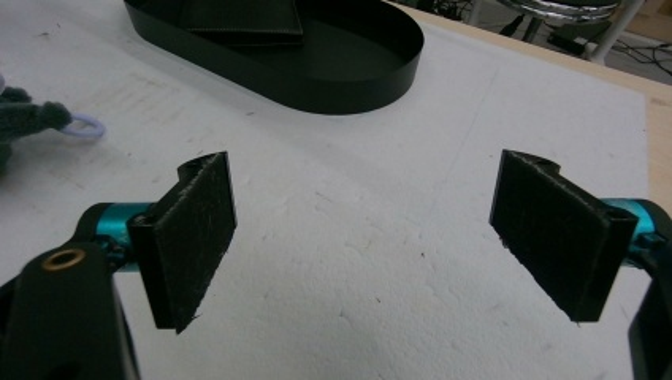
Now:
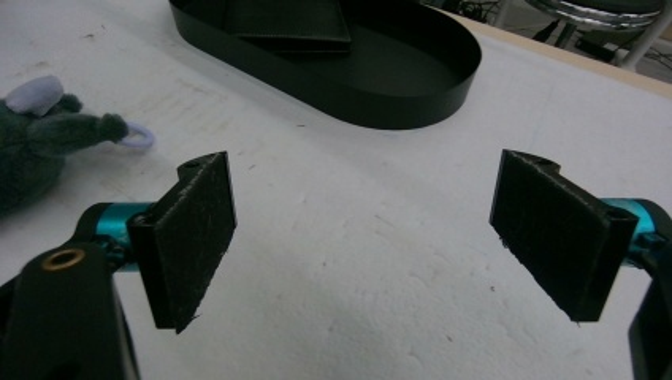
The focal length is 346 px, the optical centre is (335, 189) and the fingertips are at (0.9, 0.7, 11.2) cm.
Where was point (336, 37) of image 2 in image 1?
[289, 30]
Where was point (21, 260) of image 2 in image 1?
out of view
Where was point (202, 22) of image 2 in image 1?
[157, 19]
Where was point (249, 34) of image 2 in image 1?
[203, 28]
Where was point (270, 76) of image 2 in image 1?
[223, 69]
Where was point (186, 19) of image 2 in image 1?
[142, 17]
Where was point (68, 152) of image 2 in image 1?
[10, 140]
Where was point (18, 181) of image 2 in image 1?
out of view
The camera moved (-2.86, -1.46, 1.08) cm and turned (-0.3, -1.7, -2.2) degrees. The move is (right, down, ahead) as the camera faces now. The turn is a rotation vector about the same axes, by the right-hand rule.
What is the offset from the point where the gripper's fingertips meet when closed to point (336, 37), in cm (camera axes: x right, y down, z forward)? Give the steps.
In image 1: (289, 30)
Lens distortion: small
Without the rotation = (289, 30) rotated by (0.3, 1.7, 2.2) degrees = (305, 27)
Disparity in x = 305 - 336 = -31 px
Pixels from centre = 305 - 335 = -30 px
Depth = (focal length * move right - pixels from centre * move ahead) / disparity = (346 * (-2.86) - (-30) * 1.08) / (-31) = (-989.56 - (-32.4)) / (-31) = -957.16 / (-31) = 30.9 cm
Right of the camera = (x - centre x) * depth / focal length = (336 - 335) * 30.9 / 346 = 0.1 cm
Down from the camera = (y - centre y) * depth / focal length = (37 - 189) * 30.9 / 346 = -13.6 cm
Offset = (right, down, depth) - fingertips = (0.1, -13.6, 30.9) - (0.9, 0.7, 11.2) = (-0.8, -14.3, 19.7) cm
Between the fingers? no
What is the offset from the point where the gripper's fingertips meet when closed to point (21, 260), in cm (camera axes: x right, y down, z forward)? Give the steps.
In image 1: out of view, so can't triangulate
Estimated depth ≈ 16.9 cm
Right of the camera ≈ -15.5 cm
Down from the camera ≈ 3.5 cm
Offset = (right, down, depth) - fingertips = (-15.5, 3.5, 16.9) - (0.9, 0.7, 11.2) = (-16.4, 2.8, 5.7) cm
Between the fingers? no
